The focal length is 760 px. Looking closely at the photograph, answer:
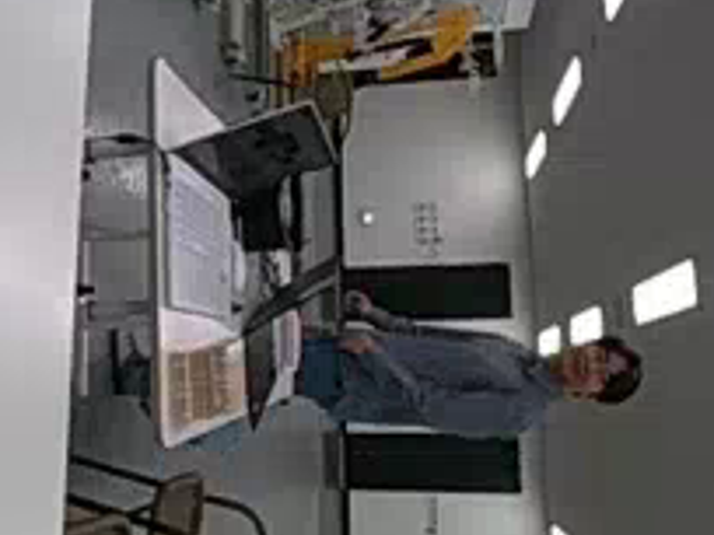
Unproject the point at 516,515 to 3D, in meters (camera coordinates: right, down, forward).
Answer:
(1.733, 2.774, 8.869)

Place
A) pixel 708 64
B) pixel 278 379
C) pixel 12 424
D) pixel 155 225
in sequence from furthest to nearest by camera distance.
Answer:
pixel 708 64 → pixel 278 379 → pixel 155 225 → pixel 12 424

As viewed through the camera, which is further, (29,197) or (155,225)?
(155,225)

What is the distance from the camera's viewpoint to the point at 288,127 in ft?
3.90

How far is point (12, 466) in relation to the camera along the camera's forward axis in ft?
1.54

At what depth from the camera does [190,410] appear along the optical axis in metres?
1.12

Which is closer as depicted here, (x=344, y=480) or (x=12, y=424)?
(x=12, y=424)

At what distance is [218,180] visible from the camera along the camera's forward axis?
1359mm

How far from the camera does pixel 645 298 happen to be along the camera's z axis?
559.3 cm

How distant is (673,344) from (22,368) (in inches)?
204.22

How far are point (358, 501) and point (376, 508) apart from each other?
0.21 meters

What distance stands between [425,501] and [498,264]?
113.59 inches

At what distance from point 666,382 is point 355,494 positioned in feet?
14.83

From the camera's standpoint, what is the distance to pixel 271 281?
1.91 metres

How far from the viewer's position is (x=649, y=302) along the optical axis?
18.167ft

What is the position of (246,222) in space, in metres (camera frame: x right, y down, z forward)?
(-0.240, -0.098, 1.622)

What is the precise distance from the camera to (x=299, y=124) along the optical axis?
1191 millimetres

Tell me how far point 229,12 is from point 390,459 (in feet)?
19.21

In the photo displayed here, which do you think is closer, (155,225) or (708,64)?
(155,225)

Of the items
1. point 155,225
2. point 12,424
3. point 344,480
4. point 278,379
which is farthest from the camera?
point 344,480

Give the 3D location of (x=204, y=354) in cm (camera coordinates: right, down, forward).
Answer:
(-23.0, 13.2, 112.7)

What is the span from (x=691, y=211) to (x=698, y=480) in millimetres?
1581

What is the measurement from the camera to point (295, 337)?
2.19 m
